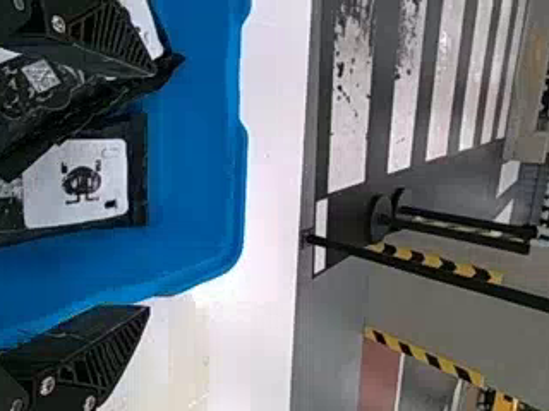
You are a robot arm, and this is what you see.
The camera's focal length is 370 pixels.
(1) What's the camera depth reading for pixel 424,76 (feet)?
Solution: roughly 8.9 feet
(2) Depth of pixel 416,386 from the viewer (feet)?
Solution: roughly 13.2 feet
(3) Does pixel 398,64 or pixel 69,107 sit farther from the camera?
Solution: pixel 398,64
(4) What is the depth separation between pixel 198,266 and pixel 515,256, the farther of the two (feet)?
Solution: roughly 6.5 feet
(5) Distance of pixel 26,112 from the lens (feet)?
Solution: roughly 0.7 feet
